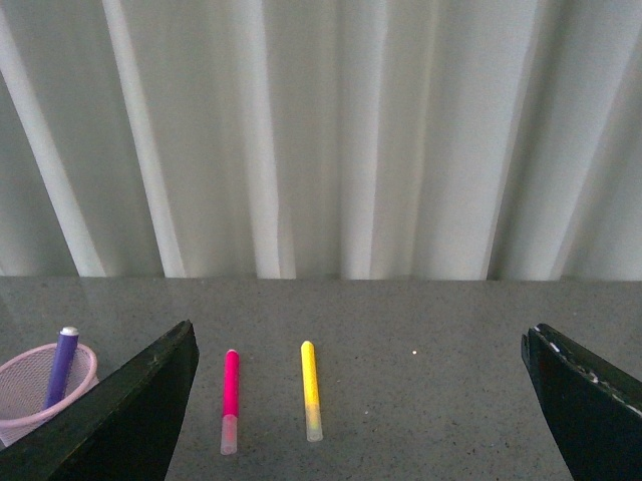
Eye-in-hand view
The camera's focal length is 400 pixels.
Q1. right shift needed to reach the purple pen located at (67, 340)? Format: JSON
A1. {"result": false}

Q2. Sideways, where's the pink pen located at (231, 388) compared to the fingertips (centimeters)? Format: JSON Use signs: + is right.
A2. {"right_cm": -11}

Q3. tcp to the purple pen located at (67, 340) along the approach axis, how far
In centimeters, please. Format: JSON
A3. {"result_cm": 19}

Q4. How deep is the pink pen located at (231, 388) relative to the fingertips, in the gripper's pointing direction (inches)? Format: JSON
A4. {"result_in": 9}

